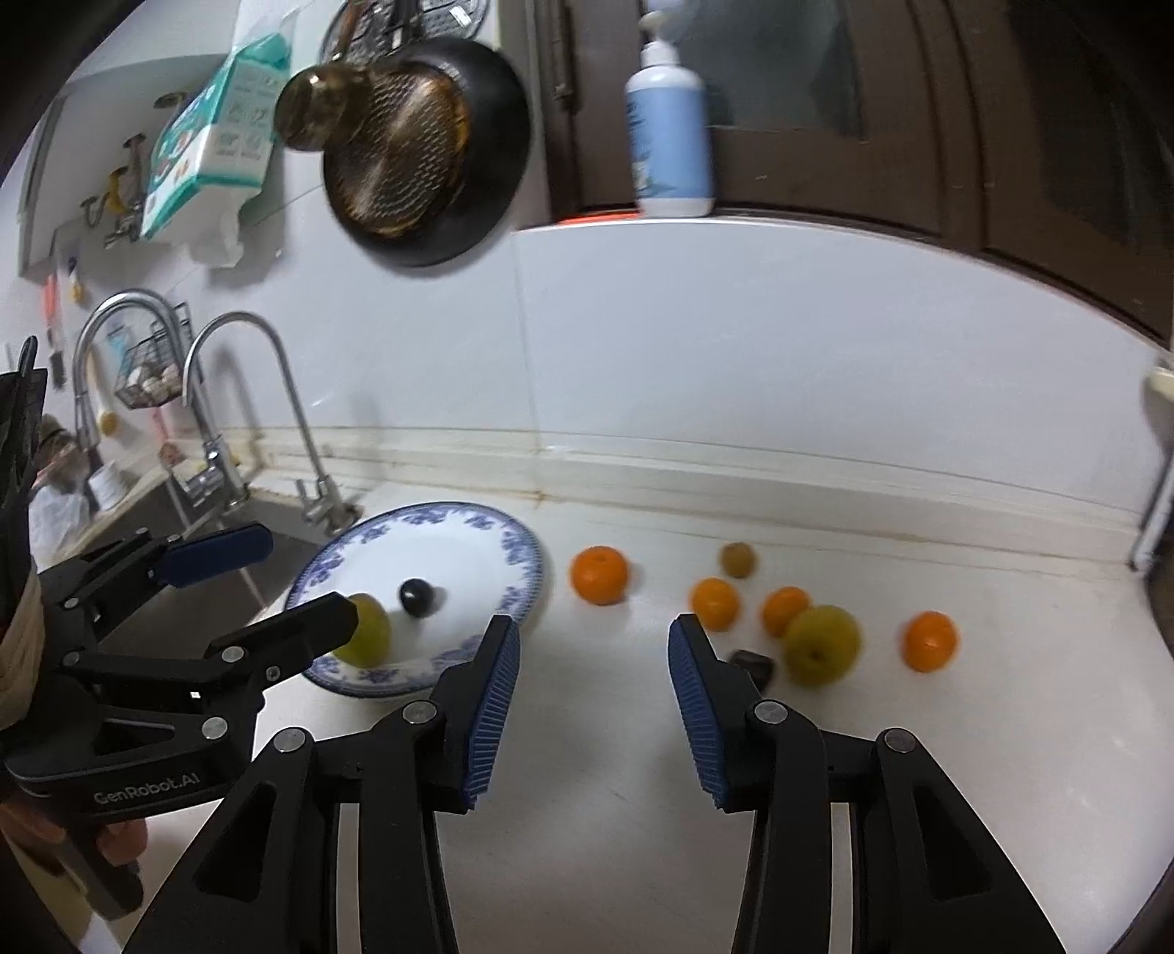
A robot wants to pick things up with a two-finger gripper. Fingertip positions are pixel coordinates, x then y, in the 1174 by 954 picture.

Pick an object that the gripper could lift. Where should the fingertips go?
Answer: [[759, 635], [875, 678]]

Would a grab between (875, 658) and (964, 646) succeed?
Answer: Yes

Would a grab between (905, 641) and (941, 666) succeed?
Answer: No

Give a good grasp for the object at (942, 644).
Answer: [[889, 630], [956, 677]]

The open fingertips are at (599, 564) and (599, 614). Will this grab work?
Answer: Yes

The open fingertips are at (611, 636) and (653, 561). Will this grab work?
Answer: No

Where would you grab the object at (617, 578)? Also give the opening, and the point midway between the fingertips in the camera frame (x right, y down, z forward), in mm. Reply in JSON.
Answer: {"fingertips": [[558, 585], [642, 587]], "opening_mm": 59, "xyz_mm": [4, 57, 310]}

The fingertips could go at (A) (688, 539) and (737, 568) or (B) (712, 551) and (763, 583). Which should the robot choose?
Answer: B

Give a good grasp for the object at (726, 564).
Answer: [[704, 583], [765, 555]]

